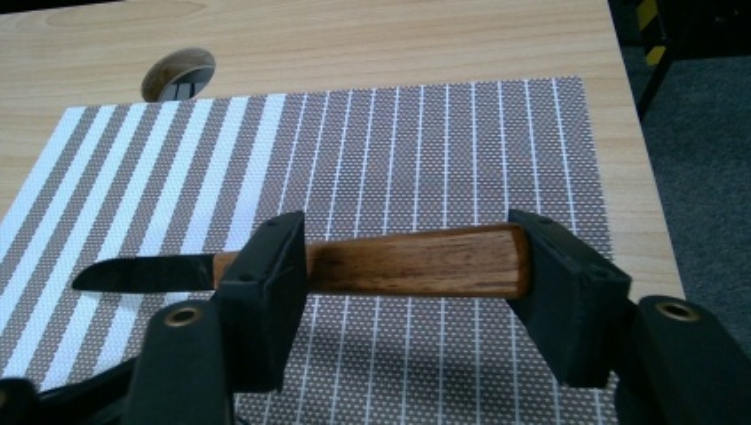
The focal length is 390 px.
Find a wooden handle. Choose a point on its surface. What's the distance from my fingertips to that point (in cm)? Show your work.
Where the fingertips would meet: at (405, 234), depth ≈ 11.2 cm
Wooden handle: at (468, 261), depth ≈ 9.0 cm
Forward = object depth - fingertip depth = 9.0 - 11.2 = -2.2 cm
Right of the fingertips ≈ 1.3 cm
Down from the fingertips ≈ 0.5 cm
Total distance = √(forward² + right² + down²) = √((-2.2)² + 1.3² + 0.5²) = 2.6 cm
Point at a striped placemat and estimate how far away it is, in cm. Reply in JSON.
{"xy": [160, 177], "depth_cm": 20.4}
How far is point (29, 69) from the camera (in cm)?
27.2
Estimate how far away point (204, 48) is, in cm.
24.9
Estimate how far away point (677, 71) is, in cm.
100.5
